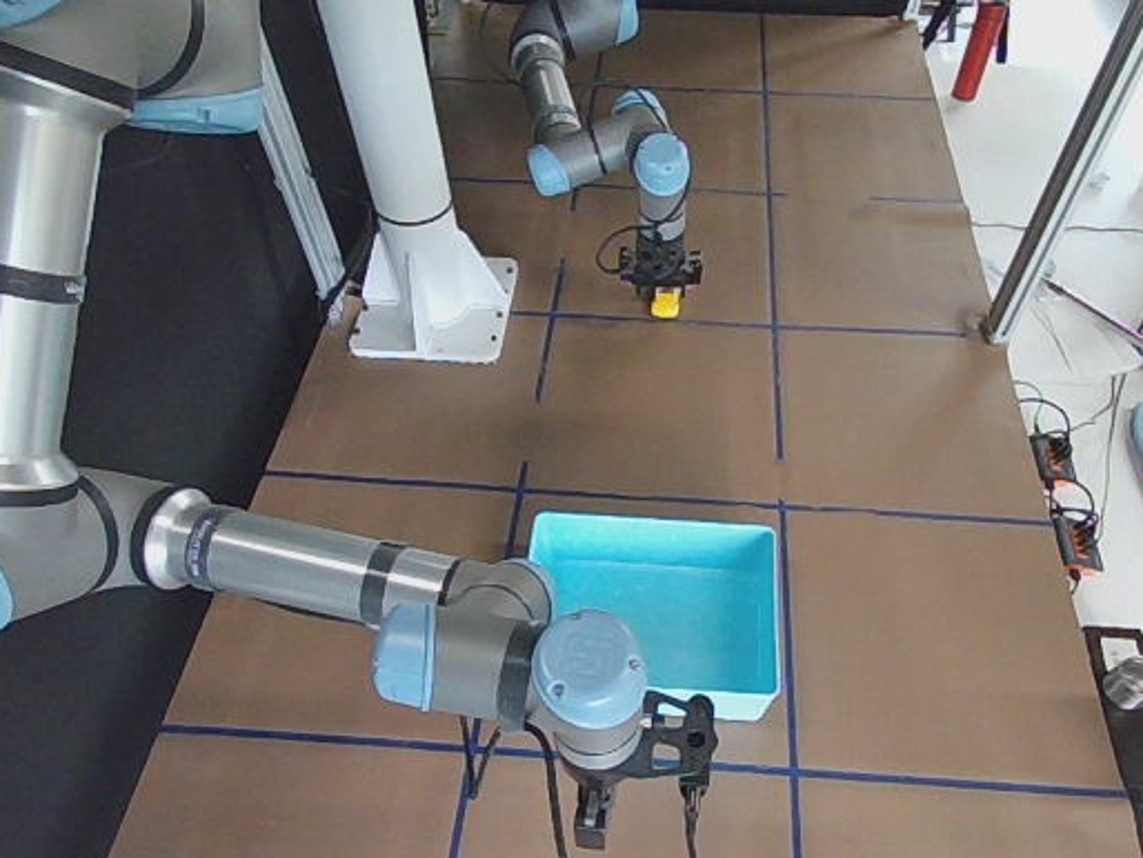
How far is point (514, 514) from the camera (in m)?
1.231
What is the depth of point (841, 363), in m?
1.417
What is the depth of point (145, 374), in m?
1.091
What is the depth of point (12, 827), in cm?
92.3
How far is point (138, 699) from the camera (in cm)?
115.0
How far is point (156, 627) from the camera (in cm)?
118.5
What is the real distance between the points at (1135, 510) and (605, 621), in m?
1.181
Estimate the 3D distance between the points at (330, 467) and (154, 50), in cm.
74.8
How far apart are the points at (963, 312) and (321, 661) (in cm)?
122.8
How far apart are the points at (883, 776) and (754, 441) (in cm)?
54.7
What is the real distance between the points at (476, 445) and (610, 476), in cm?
22.2
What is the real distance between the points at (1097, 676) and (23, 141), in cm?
124.0
